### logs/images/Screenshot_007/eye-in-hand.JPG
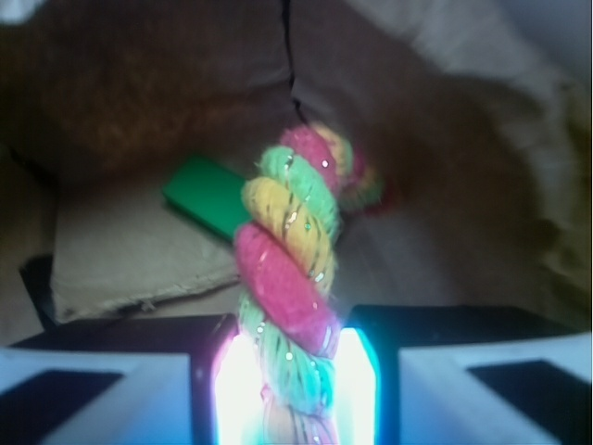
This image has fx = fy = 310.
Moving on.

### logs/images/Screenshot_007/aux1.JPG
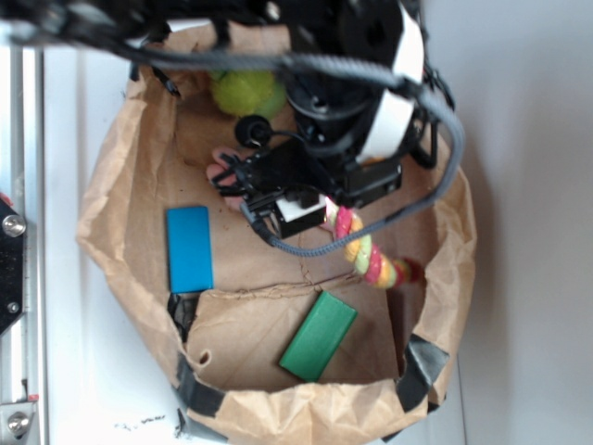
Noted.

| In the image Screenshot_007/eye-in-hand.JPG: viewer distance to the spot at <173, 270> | 16.0 centimeters |
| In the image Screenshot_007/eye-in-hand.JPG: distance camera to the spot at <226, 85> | 16.5 centimeters |
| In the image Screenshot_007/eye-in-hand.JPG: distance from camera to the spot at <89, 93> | 14.9 centimeters |
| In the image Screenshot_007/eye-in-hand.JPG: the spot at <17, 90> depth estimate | 12.0 centimeters |
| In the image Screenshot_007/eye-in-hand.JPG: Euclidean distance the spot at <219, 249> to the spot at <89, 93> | 10.4 centimeters |
